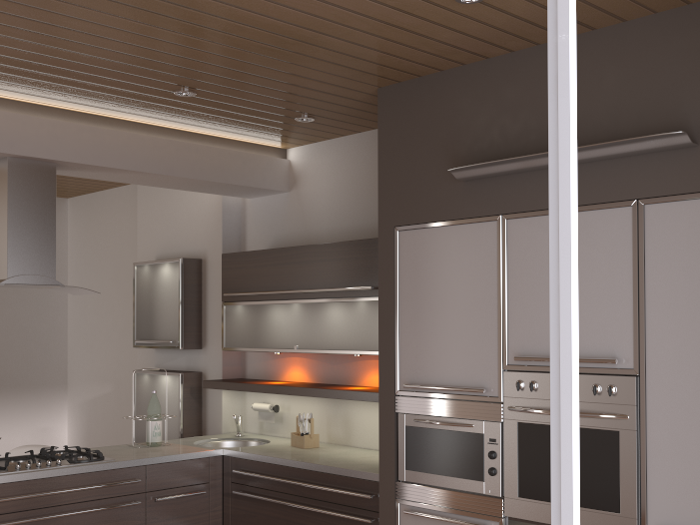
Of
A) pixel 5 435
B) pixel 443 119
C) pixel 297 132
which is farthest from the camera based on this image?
pixel 5 435

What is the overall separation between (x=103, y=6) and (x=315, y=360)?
2.69m

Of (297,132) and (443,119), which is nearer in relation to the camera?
(443,119)

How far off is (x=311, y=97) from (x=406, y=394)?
150 centimetres

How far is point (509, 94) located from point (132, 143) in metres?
2.15

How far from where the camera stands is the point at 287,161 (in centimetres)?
552

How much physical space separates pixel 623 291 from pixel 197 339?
3.34 meters

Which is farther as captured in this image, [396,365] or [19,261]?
[19,261]

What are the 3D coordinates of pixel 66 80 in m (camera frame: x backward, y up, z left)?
(-4.03, 0.81, 1.27)

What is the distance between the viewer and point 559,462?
1452 mm

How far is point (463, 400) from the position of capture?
371 cm

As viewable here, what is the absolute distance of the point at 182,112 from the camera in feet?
15.2

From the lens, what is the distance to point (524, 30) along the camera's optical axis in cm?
335

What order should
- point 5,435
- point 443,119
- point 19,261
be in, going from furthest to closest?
point 5,435
point 19,261
point 443,119

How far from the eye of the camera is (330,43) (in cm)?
351

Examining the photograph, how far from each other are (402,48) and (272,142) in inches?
75.4

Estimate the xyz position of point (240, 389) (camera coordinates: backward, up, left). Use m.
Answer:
(-5.31, -0.77, 0.66)

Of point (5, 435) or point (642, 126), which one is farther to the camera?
point (5, 435)

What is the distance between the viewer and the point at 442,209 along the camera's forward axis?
383 centimetres

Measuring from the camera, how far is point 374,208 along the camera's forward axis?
4.98 metres

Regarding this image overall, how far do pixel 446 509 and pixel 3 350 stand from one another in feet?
15.5

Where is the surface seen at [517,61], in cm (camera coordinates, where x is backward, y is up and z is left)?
(-359, 81, -67)

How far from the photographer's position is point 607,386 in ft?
10.5
